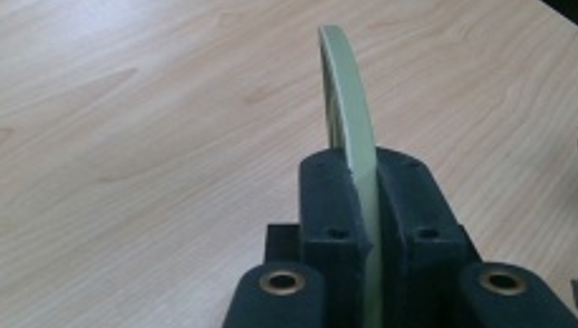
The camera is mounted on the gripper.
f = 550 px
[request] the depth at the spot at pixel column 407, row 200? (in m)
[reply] 0.090
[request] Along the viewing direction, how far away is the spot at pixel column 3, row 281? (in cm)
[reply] 22.2
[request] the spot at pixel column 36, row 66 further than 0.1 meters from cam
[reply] yes
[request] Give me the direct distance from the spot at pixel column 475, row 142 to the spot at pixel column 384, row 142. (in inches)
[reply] 2.3
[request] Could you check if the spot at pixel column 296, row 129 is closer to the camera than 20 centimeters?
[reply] no
